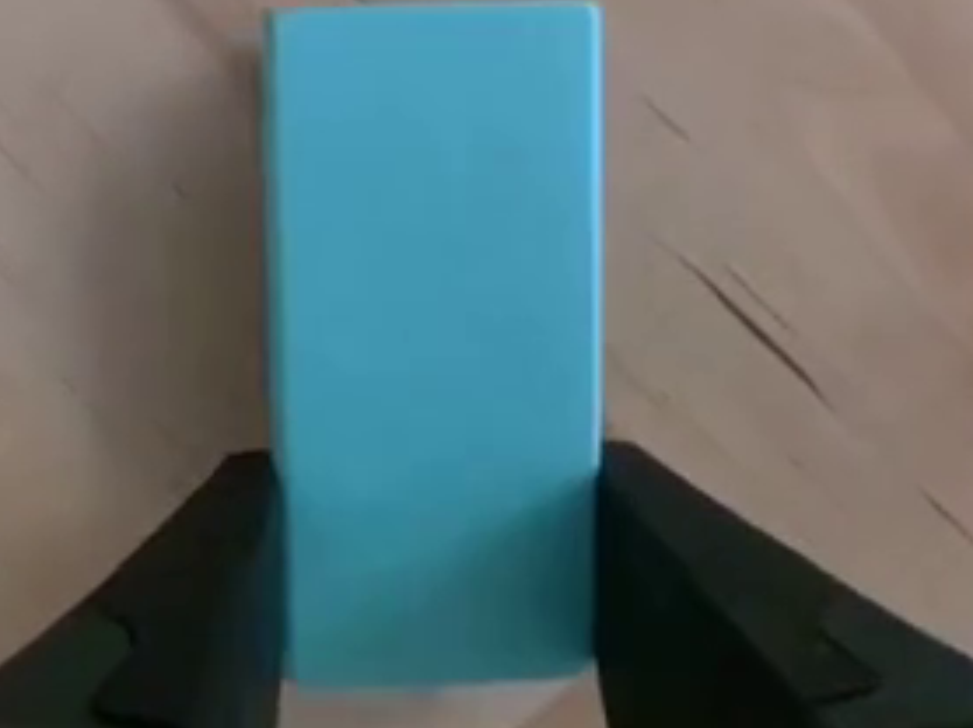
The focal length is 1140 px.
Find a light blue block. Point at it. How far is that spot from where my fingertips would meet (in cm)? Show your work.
Where the fingertips would meet: at (430, 497), depth ≈ 10.9 cm
Light blue block: at (432, 96), depth ≈ 9.3 cm
Ahead = object depth - fingertip depth = 9.3 - 10.9 = -1.6 cm
Right of the fingertips ≈ -0.1 cm
Down from the fingertips ≈ -3.6 cm
Distance = sqrt(ahead^2 + right^2 + down^2) = sqrt((-1.6)^2 + (-0.1)^2 + (-3.6)^2) = 3.9 cm
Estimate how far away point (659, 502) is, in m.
0.091
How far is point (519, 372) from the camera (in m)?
0.096
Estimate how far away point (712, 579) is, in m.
0.076
